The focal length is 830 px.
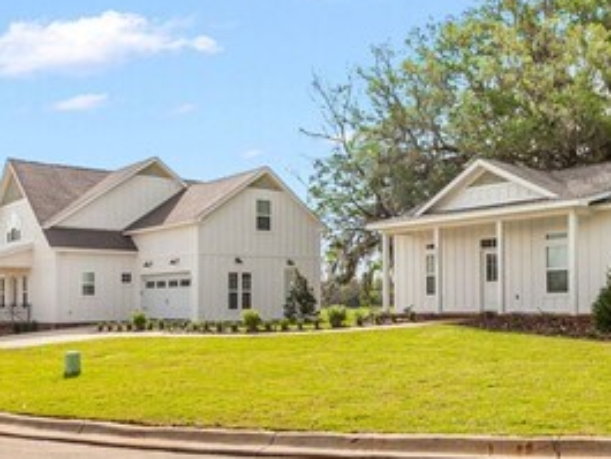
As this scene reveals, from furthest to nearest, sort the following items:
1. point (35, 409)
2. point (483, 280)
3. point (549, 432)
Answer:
point (483, 280) → point (35, 409) → point (549, 432)

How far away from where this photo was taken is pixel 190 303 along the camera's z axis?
35.8 meters

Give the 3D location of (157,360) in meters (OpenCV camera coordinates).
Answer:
(-3.09, 2.85, 18.73)

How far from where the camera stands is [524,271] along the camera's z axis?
25209 millimetres

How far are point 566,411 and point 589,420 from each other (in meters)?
0.61

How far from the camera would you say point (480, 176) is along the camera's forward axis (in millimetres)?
27392

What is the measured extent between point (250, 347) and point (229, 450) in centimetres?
976

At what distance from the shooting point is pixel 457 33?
3665 centimetres

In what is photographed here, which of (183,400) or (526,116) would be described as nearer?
(183,400)

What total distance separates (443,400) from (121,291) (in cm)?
2918

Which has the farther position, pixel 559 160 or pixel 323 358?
pixel 559 160

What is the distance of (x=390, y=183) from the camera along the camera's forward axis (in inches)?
1424

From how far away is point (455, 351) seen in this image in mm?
17123

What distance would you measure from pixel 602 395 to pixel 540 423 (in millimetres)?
2050

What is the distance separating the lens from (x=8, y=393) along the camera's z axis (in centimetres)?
1567

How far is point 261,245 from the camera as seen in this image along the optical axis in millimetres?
37783

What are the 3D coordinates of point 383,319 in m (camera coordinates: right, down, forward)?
(2.59, 2.94, 27.10)

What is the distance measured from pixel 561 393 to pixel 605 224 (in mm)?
13091

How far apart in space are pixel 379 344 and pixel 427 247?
32.7 ft

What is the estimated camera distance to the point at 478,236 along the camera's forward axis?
26.6 metres

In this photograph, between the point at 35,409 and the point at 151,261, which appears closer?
the point at 35,409

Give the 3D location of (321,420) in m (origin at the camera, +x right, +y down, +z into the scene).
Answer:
(0.23, 2.49, 10.87)

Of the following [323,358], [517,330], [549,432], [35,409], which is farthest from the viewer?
[517,330]
